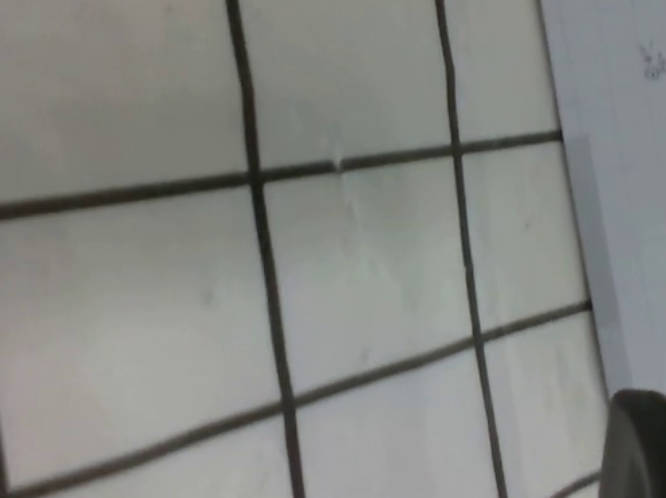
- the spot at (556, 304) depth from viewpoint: 21.7 cm
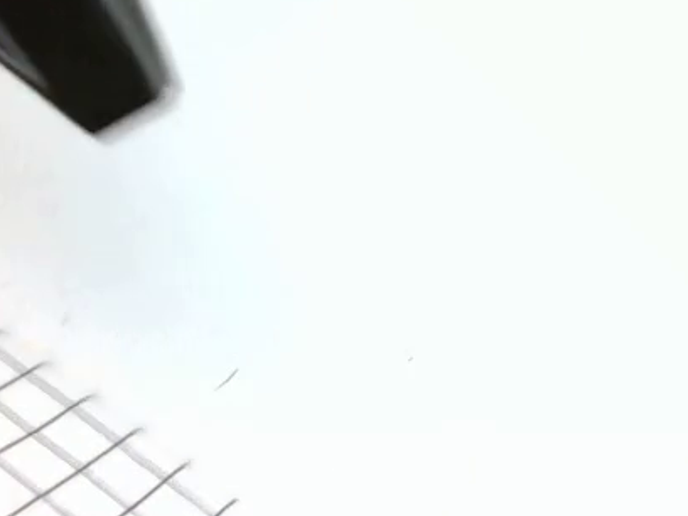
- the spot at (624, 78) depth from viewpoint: 56.8 cm
